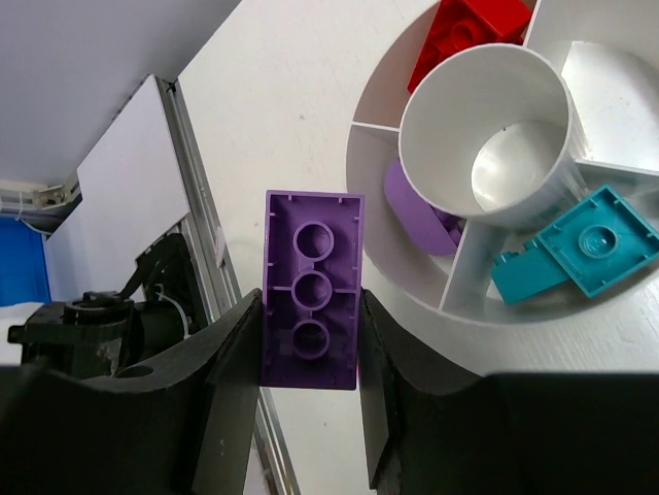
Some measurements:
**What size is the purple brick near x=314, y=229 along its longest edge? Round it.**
My estimate is 0.07 m.

